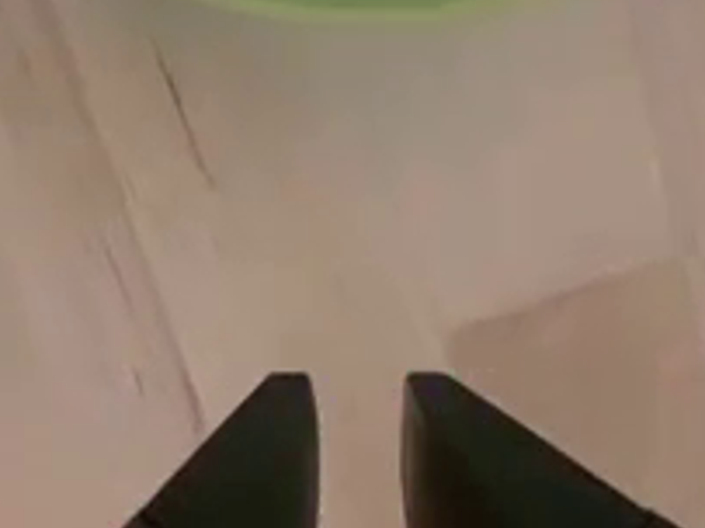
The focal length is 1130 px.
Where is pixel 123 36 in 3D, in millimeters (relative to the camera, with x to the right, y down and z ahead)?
(-39, -38, 185)

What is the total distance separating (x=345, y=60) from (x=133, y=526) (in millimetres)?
132

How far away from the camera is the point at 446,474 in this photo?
0.09 metres

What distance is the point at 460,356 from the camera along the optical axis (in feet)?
0.70

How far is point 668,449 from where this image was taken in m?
0.23

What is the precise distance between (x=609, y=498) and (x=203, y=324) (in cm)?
13.1

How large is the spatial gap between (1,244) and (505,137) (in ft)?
0.30

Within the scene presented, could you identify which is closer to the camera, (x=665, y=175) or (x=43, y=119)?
(x=43, y=119)

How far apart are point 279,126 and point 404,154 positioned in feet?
0.07

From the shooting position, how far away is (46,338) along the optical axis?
0.20 metres

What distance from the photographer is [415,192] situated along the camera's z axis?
0.662 ft

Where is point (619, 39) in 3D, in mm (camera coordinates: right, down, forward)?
(47, -40, 200)

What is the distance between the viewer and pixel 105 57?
0.19m

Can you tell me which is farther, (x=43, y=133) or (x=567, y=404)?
(x=567, y=404)

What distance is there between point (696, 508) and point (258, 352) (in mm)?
95

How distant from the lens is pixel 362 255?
0.20 meters

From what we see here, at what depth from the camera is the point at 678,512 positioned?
0.23 metres

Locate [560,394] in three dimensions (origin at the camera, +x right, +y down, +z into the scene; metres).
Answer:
(0.039, 0.025, 0.219)

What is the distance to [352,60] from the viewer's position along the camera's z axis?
0.634ft

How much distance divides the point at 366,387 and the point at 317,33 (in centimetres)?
6.6
